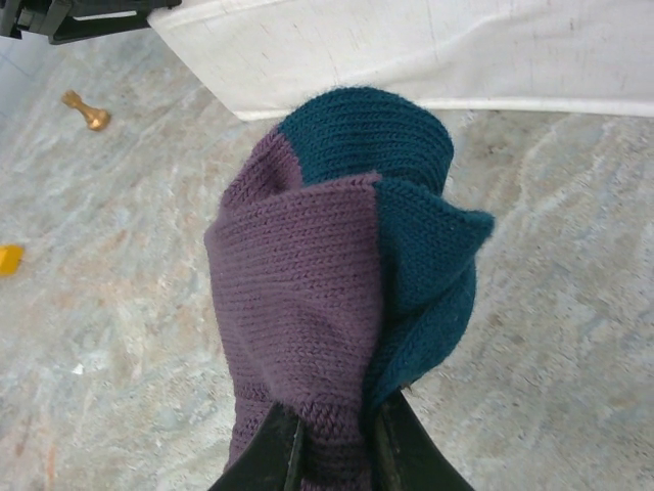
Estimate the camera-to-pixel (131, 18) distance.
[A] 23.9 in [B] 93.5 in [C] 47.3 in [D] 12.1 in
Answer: D
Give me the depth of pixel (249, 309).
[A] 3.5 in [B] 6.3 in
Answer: A
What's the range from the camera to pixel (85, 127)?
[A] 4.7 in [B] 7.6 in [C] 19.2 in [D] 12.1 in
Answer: C
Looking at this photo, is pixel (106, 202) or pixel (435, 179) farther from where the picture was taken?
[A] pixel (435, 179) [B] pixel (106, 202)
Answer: B
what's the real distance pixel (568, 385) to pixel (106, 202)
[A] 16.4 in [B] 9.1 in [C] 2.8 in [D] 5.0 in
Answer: A
